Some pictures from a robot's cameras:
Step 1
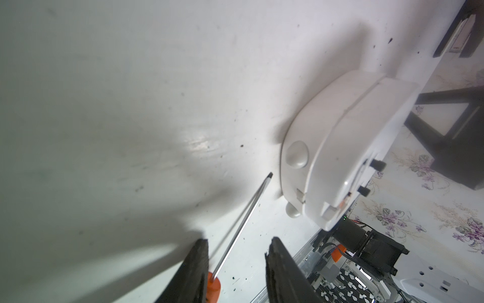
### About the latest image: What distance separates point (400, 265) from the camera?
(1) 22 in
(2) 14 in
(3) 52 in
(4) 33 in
2

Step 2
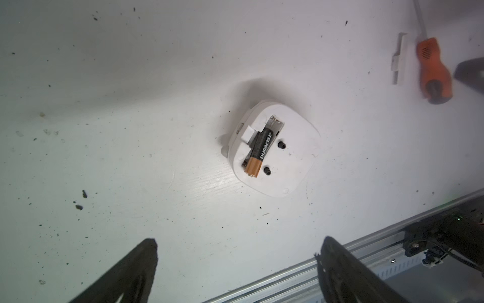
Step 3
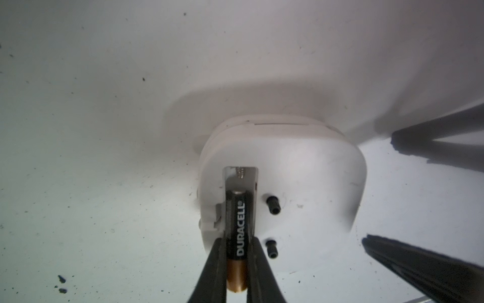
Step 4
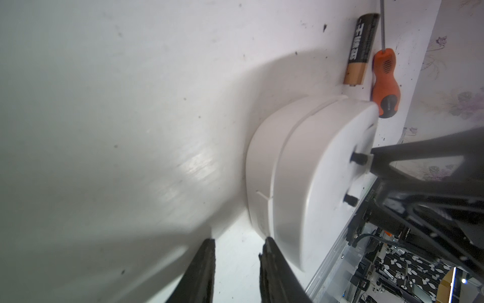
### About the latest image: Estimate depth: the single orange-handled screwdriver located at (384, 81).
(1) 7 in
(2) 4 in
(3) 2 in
1

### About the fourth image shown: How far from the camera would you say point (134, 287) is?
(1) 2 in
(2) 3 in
2

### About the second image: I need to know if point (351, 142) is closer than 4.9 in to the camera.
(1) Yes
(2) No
2

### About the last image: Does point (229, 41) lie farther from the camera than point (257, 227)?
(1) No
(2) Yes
1

